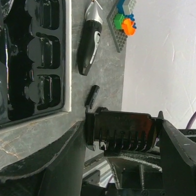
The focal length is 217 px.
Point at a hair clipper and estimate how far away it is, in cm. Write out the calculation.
Pixel: (89, 40)
Edge pixels: (83, 75), (97, 1)
Size in pixels = sqrt((97 - 83)^2 + (75 - 1)^2) = 75 px
True size: about 17.8 cm
Distance = focal length * true size / size in pixels = 217 * 17.8 / 75 = 51.5 cm
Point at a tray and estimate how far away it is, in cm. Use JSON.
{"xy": [12, 53], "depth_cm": 30.2}
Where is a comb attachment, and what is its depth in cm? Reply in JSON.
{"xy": [122, 131], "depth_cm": 13.9}
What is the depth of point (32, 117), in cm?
30.8
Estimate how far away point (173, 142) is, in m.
0.106
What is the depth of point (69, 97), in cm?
38.0
